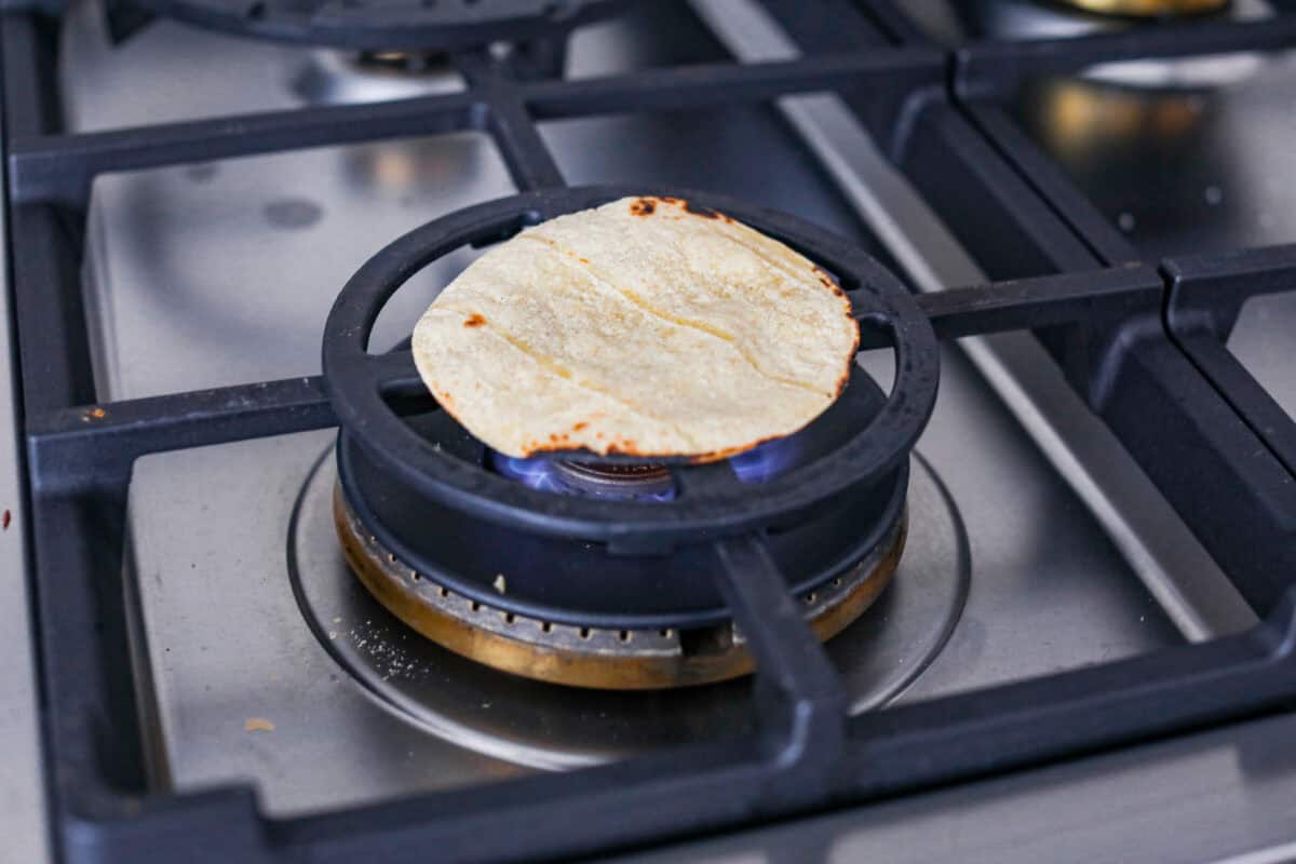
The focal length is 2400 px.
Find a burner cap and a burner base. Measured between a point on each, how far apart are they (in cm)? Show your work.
Burner cap: pixel (615, 478), depth ≈ 76.6 cm
Burner base: pixel (590, 644), depth ≈ 73.1 cm
Offset across the image ≈ 5.0 cm
Depth offset = 76.6 - 73.1 = 3.5 cm
Total distance = sqrt(offset across the image^2 + depth offset^2) = sqrt(5.0^2 + 3.5^2) = 6.1 cm
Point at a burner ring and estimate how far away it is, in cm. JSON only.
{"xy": [618, 518], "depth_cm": 68.7}
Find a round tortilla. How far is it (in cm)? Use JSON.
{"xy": [635, 337], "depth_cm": 77.0}
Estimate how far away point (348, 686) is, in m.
0.75
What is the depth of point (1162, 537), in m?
0.83
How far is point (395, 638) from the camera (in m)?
0.76
